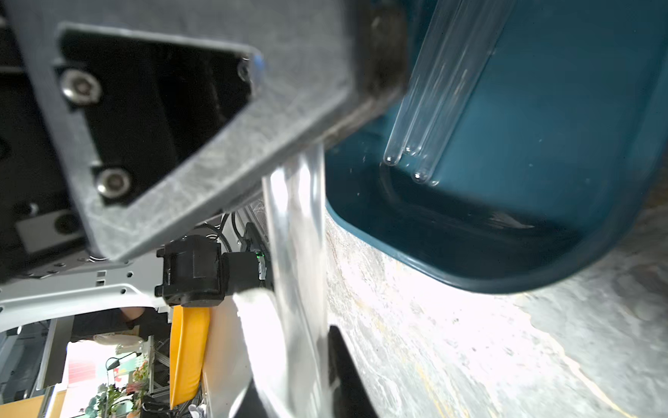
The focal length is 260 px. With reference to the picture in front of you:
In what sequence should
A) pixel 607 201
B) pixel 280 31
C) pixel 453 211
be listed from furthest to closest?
1. pixel 453 211
2. pixel 607 201
3. pixel 280 31

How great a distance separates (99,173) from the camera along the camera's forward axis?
0.058 m

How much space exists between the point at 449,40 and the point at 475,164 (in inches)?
3.44

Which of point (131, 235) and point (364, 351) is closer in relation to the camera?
point (131, 235)

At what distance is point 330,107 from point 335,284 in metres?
0.260

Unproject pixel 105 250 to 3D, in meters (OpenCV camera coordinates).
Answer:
(-0.064, 0.011, 0.066)

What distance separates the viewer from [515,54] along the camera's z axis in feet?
0.514

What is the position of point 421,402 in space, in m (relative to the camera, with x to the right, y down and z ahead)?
(0.063, 0.133, 0.201)

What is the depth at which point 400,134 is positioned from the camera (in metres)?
0.216

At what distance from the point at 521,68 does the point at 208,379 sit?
2.831ft

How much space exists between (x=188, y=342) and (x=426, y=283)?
0.698m

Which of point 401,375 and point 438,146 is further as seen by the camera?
point 401,375

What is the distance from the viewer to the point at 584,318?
13.6 centimetres

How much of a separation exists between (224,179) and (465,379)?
7.74 inches

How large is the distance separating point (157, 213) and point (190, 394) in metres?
0.969

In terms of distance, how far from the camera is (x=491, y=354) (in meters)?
0.166

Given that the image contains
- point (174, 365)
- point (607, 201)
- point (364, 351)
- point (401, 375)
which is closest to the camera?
point (607, 201)

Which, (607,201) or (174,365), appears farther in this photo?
(174,365)

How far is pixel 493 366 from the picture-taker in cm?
16.6

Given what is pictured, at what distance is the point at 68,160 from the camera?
0.059 m

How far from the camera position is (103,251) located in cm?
6.6

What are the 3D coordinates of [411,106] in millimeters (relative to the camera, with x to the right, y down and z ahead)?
(61, -78, 209)

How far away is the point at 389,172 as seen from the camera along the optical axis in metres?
0.226
